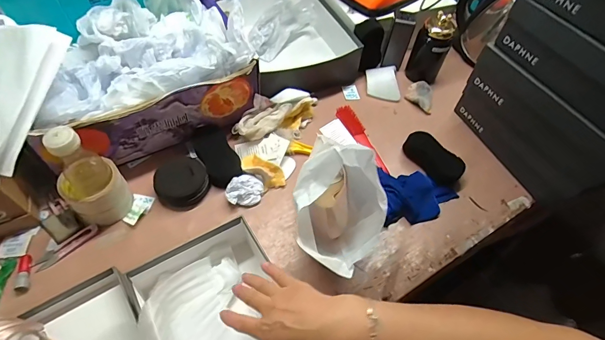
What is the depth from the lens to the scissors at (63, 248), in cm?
58.2
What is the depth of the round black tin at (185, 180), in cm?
64.5
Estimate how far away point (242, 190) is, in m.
0.634
